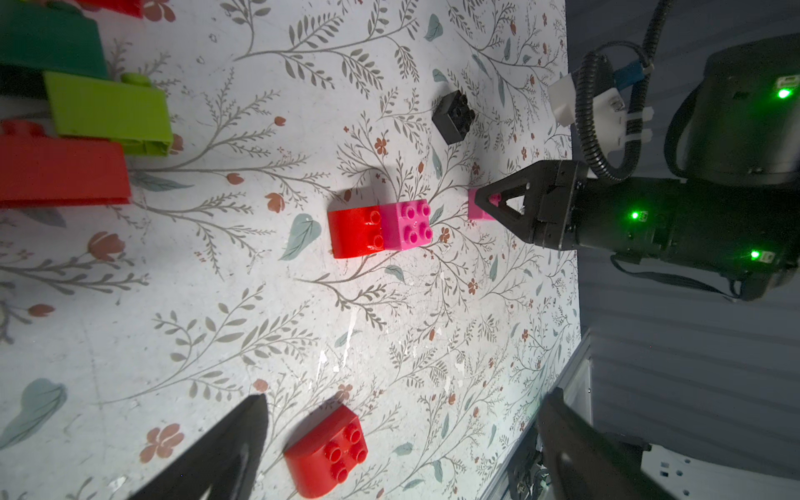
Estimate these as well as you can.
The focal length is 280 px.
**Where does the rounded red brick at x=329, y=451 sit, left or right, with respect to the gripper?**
Left.

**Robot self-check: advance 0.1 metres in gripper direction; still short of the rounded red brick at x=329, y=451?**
No.

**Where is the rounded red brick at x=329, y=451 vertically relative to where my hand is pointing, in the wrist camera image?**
0.101 metres down.

